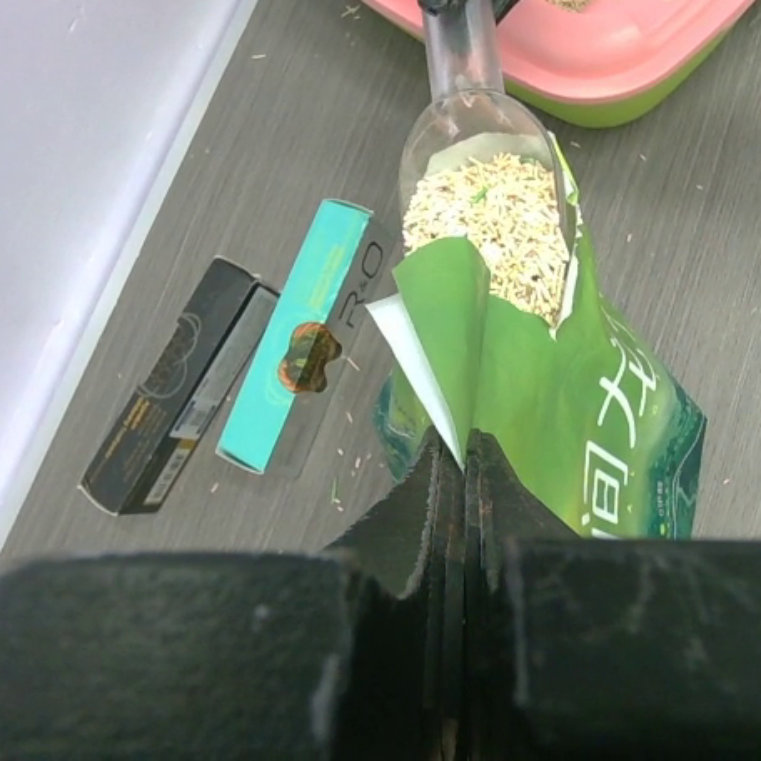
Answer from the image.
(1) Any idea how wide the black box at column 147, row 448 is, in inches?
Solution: About 2.0 in across.
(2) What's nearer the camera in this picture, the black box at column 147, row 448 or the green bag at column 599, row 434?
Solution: The green bag is nearer the lens.
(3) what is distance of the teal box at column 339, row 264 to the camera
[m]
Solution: Estimated at 0.436 m.
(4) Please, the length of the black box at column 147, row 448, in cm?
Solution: It's 18.5 cm long.
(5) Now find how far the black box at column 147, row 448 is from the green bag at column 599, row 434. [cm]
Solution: I'd say 34.0 cm.
